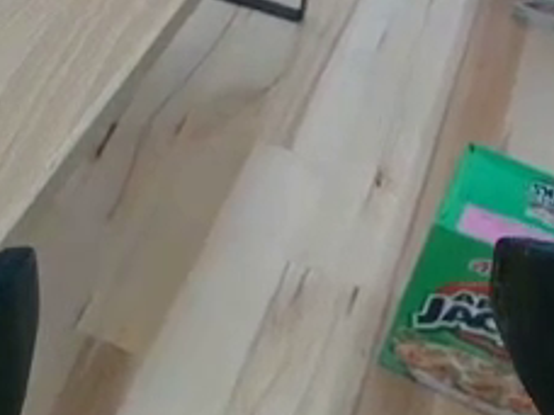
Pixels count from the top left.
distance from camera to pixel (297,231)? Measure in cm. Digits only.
43.0
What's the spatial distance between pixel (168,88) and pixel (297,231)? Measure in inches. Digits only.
5.1
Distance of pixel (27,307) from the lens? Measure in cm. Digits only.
10.2
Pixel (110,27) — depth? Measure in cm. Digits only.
29.4
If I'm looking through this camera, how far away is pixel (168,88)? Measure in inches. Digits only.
19.1
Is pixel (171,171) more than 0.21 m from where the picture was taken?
yes
